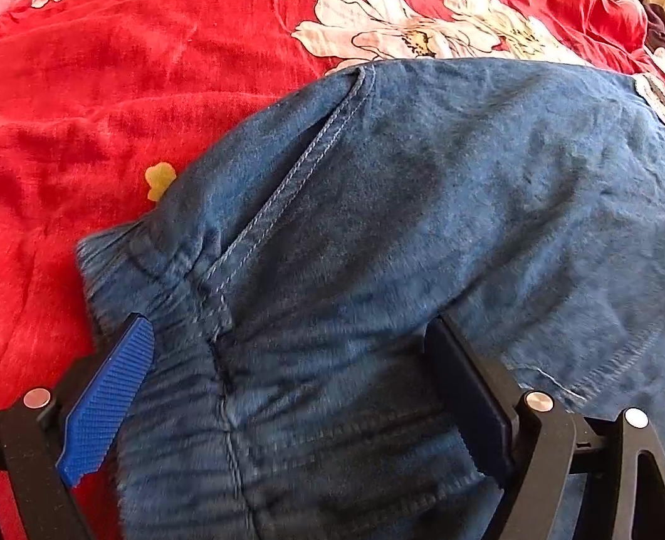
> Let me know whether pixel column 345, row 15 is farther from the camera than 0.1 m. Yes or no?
yes
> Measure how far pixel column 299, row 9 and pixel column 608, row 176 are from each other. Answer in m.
0.200 m
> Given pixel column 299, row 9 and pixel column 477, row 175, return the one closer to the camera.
pixel column 477, row 175
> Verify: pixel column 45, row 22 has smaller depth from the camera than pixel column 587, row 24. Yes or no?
yes
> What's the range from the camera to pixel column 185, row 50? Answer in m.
0.163 m
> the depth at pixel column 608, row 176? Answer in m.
0.161 m
